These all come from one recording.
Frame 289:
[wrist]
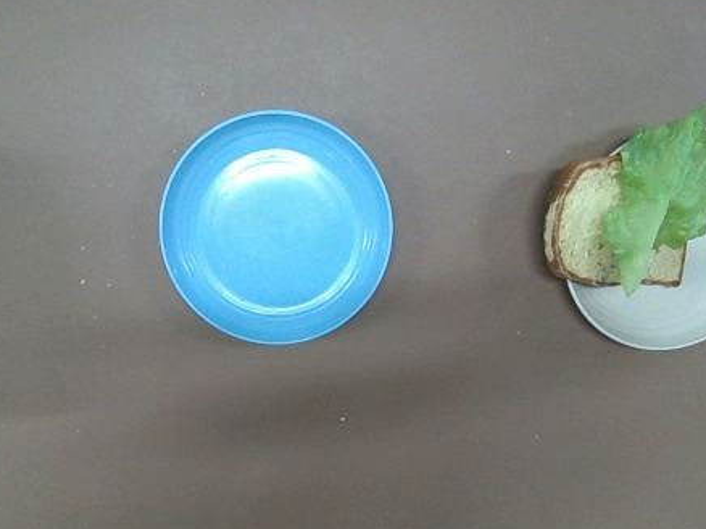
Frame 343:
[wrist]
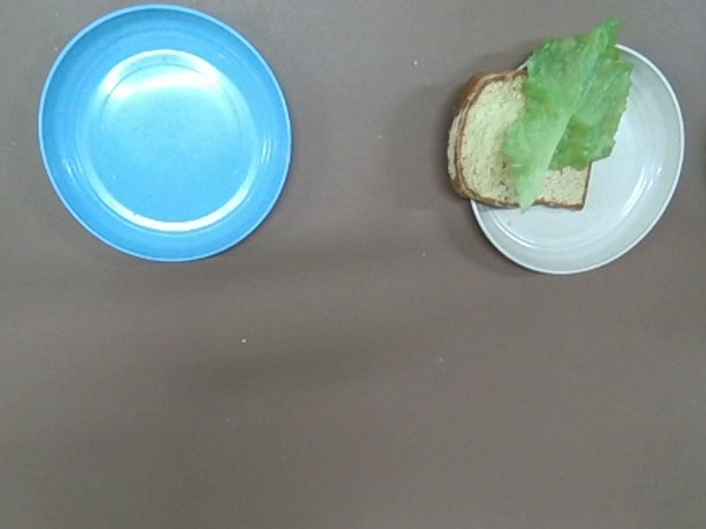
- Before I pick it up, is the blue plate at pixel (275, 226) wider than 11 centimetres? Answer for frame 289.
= yes
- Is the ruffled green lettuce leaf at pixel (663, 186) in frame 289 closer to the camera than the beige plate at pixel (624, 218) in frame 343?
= yes
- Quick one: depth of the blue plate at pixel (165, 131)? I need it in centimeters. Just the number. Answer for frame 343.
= 51.3
